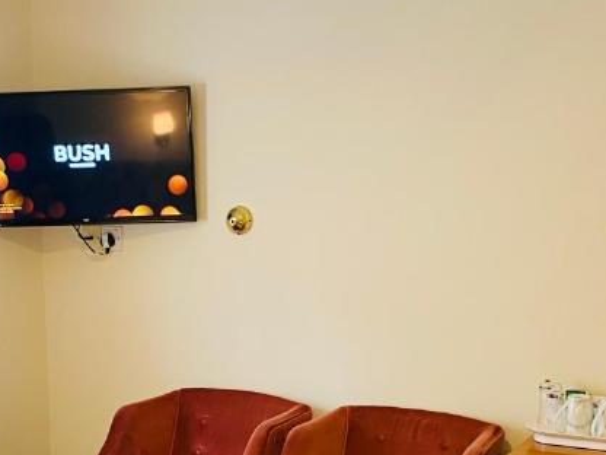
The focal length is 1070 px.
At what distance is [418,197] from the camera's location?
341cm

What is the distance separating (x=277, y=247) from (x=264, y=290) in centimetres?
16

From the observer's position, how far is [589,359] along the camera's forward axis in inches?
126

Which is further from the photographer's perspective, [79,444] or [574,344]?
[79,444]

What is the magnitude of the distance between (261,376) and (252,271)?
14.6 inches

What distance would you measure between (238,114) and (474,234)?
92 centimetres

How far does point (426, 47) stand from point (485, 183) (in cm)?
46

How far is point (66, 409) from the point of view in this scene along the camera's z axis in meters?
4.13

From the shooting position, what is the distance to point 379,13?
3.44 m

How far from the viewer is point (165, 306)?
3.88m

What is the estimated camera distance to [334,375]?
11.8 feet

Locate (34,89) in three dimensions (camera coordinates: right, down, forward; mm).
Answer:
(-1032, -525, 4107)

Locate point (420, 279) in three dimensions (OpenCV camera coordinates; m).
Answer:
(0.37, 0.17, 3.43)

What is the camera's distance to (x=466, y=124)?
3.33 meters

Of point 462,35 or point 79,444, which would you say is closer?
point 462,35

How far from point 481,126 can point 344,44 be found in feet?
1.73

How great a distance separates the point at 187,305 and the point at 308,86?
2.95 feet

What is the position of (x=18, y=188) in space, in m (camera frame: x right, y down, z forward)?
(-1.00, -0.13, 3.74)

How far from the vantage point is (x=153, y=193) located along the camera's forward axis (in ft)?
12.1

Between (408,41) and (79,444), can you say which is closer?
(408,41)

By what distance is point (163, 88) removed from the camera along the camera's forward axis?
145 inches
